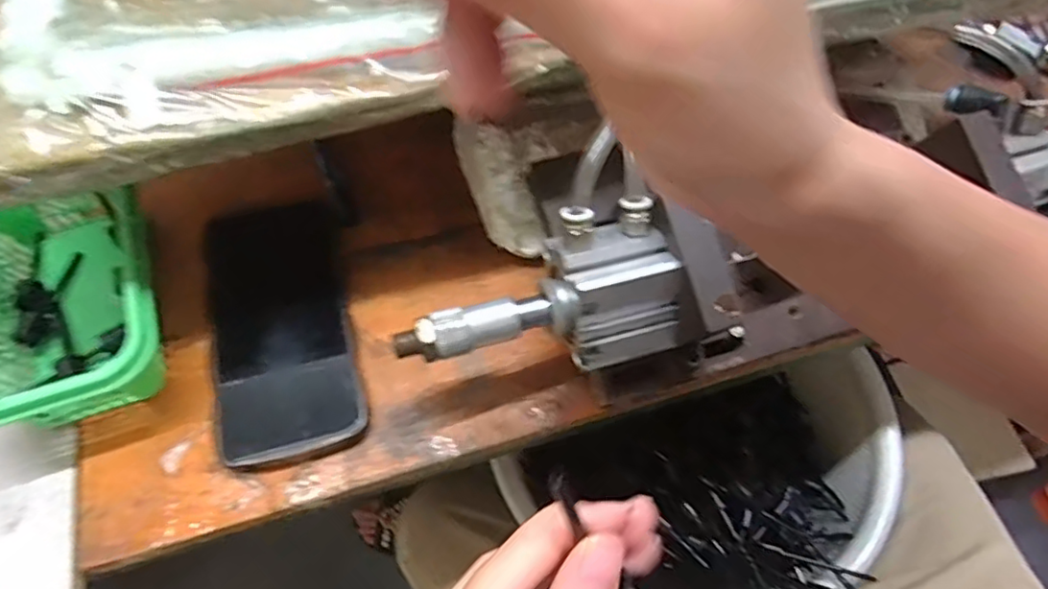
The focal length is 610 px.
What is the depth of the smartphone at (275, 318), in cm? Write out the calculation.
Edge pixels: (258, 207), (297, 459)
Physical size across the line of sight: about 15.1 cm
Size in pixels = sqrt((297 - 258)^2 + (459 - 207)^2) = 255 px
Distance from the camera = focal length * physical size / size in pixels = 610 * 15.1 / 255 = 36.1 cm
